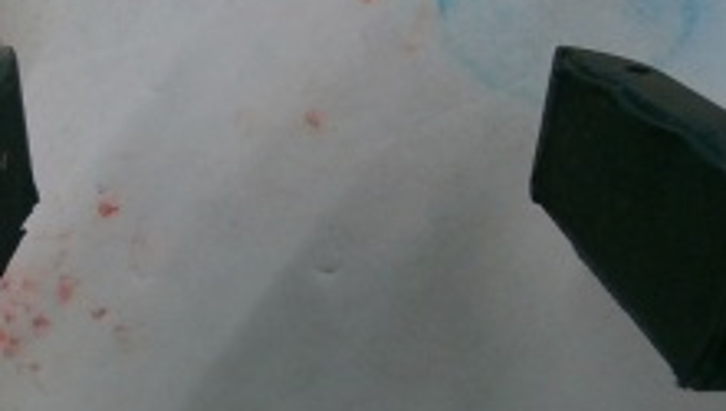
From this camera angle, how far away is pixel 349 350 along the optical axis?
12.6 centimetres

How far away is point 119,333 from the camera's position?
133mm

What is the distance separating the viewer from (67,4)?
0.159 m

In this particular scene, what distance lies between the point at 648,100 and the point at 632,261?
0.020 meters

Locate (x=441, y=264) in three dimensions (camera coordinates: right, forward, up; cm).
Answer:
(1.3, 12.8, -1.0)

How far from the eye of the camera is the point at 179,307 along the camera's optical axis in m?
0.133

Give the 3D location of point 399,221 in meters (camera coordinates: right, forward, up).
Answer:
(0.006, 0.131, -0.003)

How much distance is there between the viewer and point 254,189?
0.137m

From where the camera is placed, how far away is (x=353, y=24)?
14.5 centimetres

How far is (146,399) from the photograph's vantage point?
12.8cm

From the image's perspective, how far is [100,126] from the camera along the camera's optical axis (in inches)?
5.80

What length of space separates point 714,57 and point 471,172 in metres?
0.045

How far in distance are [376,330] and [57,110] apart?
0.085m

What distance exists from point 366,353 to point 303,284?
0.016m

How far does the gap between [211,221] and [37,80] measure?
0.191ft

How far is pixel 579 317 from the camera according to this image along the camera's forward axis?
122 millimetres

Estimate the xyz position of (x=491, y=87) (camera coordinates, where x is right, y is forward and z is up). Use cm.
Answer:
(2.3, 13.6, 2.2)

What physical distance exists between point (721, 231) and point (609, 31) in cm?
6.7

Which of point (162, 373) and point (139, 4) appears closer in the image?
point (162, 373)

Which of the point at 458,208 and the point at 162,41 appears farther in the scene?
the point at 162,41
